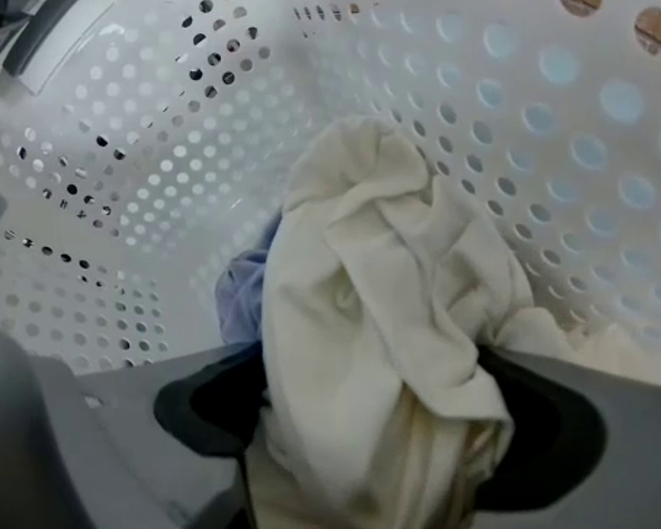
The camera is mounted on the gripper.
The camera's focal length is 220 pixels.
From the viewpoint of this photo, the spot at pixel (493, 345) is 6.9 centimetres away.
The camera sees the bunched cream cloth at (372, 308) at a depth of 7.2 centimetres.
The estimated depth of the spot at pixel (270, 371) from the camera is 7.1 centimetres.
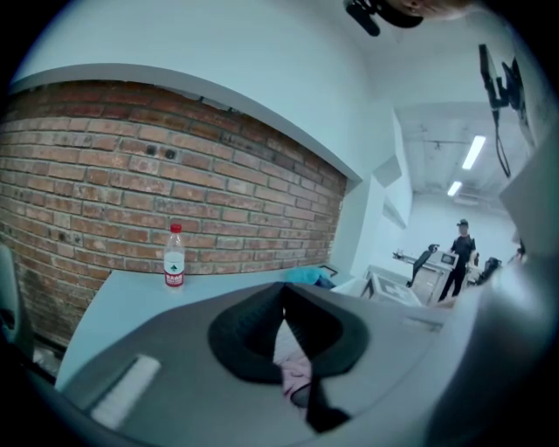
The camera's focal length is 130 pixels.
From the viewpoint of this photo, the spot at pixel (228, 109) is 41.3 centimetres away.
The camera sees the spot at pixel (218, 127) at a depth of 41.5 centimetres.
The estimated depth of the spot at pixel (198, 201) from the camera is 43.3 centimetres.
